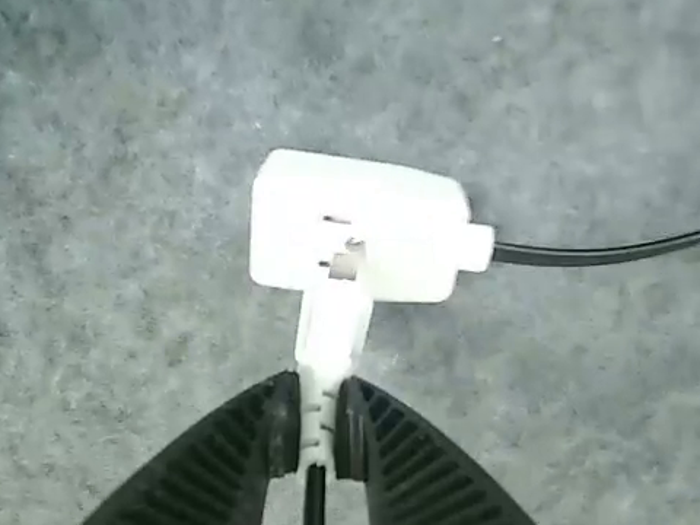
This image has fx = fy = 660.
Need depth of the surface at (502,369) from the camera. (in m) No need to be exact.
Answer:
0.19 m
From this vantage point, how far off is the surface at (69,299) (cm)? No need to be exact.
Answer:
19 cm
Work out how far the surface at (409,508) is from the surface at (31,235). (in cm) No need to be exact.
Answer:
13 cm
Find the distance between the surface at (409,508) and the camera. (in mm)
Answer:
95 mm
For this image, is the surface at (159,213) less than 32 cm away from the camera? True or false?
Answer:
True
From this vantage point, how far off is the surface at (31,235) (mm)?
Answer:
180 mm
